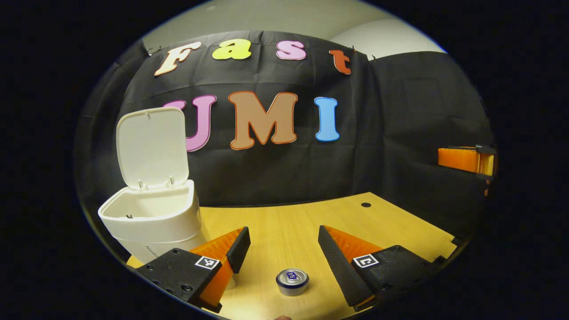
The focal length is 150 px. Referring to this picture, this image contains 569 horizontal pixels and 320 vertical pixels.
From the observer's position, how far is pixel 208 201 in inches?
24.56

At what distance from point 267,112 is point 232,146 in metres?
0.242

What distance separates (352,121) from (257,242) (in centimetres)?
78.1

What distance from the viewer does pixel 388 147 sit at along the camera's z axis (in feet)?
2.150

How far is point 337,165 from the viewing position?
723 mm

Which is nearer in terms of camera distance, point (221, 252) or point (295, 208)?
point (221, 252)

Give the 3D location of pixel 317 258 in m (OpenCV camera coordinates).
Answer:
(0.091, 0.304, 0.290)

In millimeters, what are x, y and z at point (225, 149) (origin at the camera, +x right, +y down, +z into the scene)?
(-270, -62, 597)

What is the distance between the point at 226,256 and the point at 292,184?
635mm

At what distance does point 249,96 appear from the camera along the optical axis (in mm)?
579

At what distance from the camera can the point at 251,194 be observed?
667 mm

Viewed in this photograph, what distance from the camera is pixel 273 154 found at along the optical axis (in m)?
0.656

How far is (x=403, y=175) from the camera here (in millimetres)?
573

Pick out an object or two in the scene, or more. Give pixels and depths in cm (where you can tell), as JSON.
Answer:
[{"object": "white bin", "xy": [153, 220]}, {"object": "pop can", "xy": [292, 282]}, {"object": "light wooden table", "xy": [284, 222], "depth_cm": 49.7}]

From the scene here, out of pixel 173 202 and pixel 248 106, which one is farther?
pixel 248 106

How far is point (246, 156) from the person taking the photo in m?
0.628

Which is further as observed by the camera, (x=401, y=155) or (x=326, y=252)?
(x=401, y=155)

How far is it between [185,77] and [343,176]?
1.079 meters
